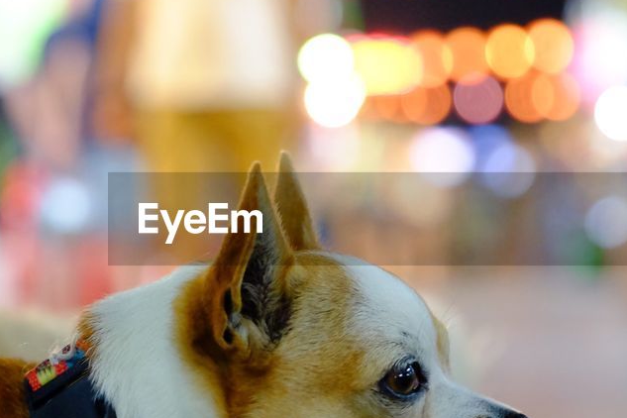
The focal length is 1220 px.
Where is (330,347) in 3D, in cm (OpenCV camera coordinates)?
(2, 13, 111)

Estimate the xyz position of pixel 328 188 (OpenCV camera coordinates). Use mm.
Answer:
(112, -154, 9277)

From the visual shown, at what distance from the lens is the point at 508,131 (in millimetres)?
33462

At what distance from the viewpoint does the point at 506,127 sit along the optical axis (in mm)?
33556

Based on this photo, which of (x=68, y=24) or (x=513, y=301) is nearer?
(x=68, y=24)

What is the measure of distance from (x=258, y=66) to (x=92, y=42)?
349 cm

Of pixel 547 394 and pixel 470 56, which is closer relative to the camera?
pixel 547 394

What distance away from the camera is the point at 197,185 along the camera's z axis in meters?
3.11

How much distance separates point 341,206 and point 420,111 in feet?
63.2

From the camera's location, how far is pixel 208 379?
108cm

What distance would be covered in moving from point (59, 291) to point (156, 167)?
235 cm

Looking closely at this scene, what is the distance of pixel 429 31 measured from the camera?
89.2 ft

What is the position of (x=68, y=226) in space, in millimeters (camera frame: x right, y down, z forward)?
(-1149, 81, 5724)

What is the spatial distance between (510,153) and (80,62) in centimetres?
2401

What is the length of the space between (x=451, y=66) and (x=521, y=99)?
14.0ft

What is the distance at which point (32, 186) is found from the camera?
6.19m

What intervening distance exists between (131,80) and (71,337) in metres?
2.56

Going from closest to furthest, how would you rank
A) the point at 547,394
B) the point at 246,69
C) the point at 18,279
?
1. the point at 246,69
2. the point at 547,394
3. the point at 18,279

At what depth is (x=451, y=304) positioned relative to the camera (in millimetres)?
1715

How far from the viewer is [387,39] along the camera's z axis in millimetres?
23248

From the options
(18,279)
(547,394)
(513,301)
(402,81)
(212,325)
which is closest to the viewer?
(212,325)

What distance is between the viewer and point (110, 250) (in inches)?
78.1

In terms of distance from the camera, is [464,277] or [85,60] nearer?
[85,60]
